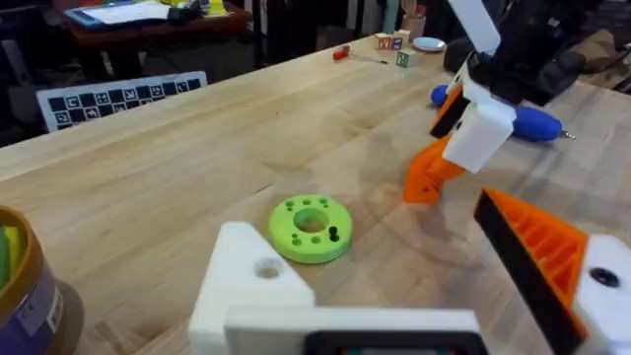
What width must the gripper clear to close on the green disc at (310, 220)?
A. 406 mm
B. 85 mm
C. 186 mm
B
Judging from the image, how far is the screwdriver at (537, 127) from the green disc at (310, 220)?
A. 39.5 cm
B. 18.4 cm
A
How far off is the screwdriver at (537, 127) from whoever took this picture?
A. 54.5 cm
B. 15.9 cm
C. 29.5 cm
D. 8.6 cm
A
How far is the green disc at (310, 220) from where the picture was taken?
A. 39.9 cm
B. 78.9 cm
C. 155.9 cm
A
